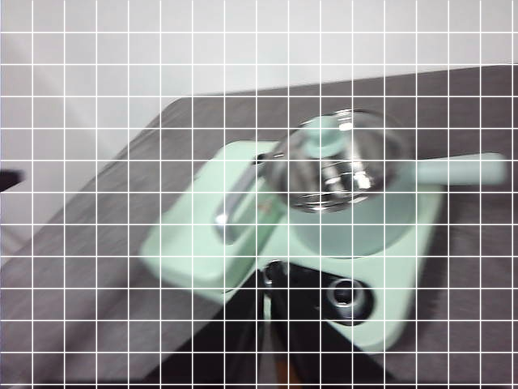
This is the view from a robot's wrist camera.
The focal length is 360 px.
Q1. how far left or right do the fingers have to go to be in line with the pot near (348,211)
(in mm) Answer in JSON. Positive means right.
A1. {"right_mm": 80}

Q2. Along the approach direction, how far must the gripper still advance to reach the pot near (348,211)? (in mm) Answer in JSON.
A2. {"value_mm": 218}

